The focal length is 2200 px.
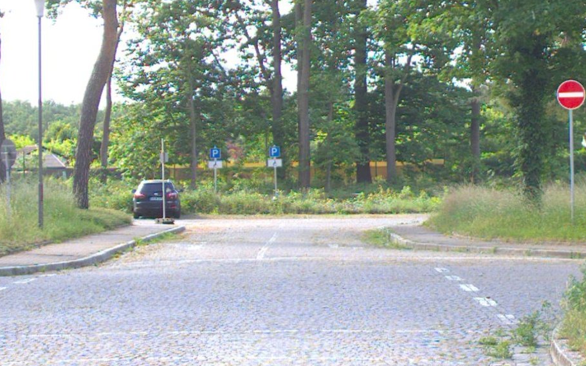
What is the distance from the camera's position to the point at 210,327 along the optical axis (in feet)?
69.7

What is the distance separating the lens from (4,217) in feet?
143

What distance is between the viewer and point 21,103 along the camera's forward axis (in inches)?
2861

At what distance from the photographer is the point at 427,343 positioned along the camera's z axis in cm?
1962

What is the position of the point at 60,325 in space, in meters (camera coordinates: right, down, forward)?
(-2.37, 1.44, 22.50)

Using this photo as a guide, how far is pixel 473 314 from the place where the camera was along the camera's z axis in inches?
927

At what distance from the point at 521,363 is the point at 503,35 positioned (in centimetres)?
3066

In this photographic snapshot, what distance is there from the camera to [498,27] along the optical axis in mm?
48707

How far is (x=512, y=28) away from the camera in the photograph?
4976cm

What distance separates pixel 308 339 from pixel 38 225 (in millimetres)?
27778

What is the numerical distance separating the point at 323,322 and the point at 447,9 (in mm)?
29398

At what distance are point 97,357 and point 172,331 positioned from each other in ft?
9.48

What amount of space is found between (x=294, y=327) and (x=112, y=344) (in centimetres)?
217

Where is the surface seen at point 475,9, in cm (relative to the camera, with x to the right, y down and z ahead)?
(423, -401, 5115)

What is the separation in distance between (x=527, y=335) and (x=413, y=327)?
4.56ft

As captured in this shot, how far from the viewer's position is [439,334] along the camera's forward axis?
67.1ft

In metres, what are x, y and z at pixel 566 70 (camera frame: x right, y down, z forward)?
(6.27, -2.56, 50.48)

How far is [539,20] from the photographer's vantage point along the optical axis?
155 ft
